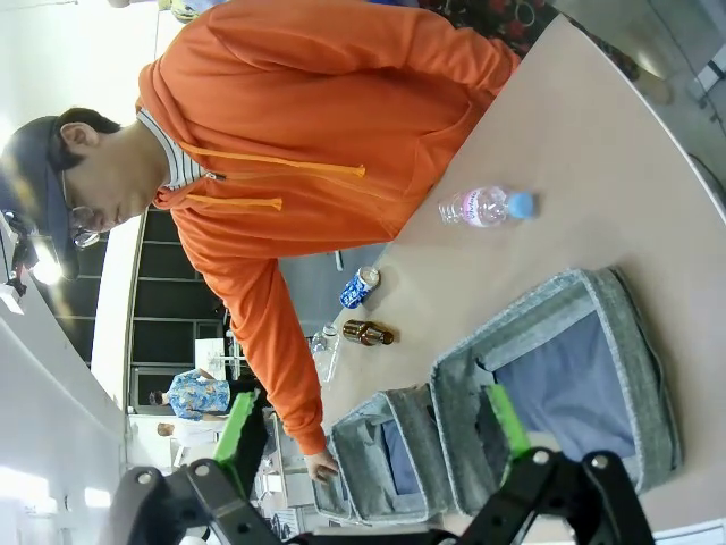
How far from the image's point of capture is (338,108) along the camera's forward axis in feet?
1.754

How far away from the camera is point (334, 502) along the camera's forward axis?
3.379 ft

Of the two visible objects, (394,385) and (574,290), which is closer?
(574,290)

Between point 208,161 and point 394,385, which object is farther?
point 394,385

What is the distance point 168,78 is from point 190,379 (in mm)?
4581

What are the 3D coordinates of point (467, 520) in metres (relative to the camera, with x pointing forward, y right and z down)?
(0.569, 0.171, 0.391)

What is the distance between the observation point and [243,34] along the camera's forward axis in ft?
1.452

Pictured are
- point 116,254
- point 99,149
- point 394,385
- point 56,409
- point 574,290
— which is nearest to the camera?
point 574,290

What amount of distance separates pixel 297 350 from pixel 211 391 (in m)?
4.157

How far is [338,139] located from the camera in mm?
572

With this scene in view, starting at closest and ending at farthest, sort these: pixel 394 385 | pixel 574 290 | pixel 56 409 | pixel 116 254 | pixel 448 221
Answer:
pixel 574 290 → pixel 448 221 → pixel 394 385 → pixel 56 409 → pixel 116 254

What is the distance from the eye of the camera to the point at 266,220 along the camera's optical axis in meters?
0.651

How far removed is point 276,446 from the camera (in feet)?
7.933

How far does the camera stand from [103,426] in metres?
4.301

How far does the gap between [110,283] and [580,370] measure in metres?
7.173

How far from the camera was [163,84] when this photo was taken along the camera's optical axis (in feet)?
1.581

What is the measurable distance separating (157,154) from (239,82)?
0.170 metres

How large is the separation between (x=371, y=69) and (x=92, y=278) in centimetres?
701.2

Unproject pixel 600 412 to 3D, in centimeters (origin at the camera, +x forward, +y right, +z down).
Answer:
(37.1, 25.6, 14.2)

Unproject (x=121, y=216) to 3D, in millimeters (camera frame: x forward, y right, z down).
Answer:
(520, -352, -93)

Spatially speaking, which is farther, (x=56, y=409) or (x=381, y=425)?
(x=56, y=409)

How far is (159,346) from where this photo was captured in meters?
6.236

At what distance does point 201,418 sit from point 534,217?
4741mm
